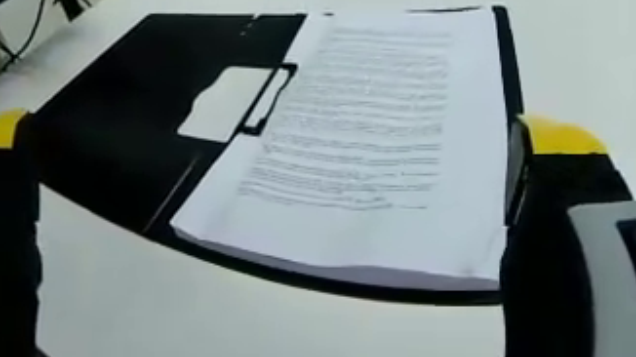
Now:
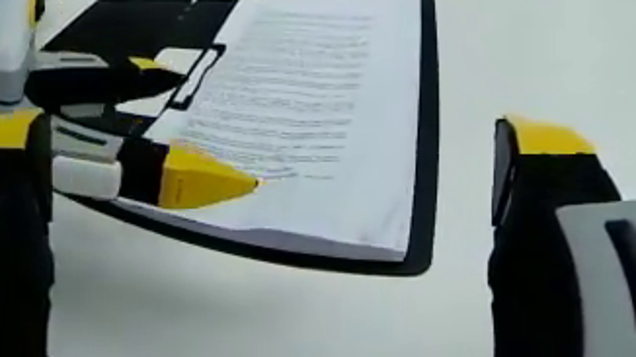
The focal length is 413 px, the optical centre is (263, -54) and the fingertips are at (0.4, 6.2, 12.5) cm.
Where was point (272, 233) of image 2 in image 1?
[364, 268]
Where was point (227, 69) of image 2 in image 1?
[302, 90]
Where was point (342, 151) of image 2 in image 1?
[434, 178]
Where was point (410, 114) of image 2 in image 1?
[499, 137]
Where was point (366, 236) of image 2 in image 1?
[469, 268]
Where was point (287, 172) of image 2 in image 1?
[379, 203]
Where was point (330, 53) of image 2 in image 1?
[411, 73]
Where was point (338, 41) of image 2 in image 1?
[417, 60]
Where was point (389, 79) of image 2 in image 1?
[474, 100]
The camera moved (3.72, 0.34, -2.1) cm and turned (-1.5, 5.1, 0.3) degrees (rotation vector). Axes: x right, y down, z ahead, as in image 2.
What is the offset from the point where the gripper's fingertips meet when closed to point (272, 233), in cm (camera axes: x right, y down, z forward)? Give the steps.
Same point in image 1: (364, 268)
Lens distortion: too large to triangulate
Estimated depth: about 20.3 cm
Right of the camera: about 0.5 cm
Down from the camera: about 17.1 cm
Offset = (right, down, depth) - fingertips = (0.5, 17.1, 20.3) - (0.4, 6.2, 12.5) = (0.1, 10.9, 7.8) cm
Is that point where the fingertips would close? no
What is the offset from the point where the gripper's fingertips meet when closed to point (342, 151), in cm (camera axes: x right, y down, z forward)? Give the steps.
Same point in image 1: (434, 178)
Lens distortion: too large to triangulate
Estimated depth: about 25.5 cm
Right of the camera: about 5.4 cm
Down from the camera: about 14.1 cm
Offset = (right, down, depth) - fingertips = (5.4, 14.1, 25.5) - (0.4, 6.2, 12.5) = (5.0, 7.9, 13.0) cm
Is that point where the fingertips would close? no
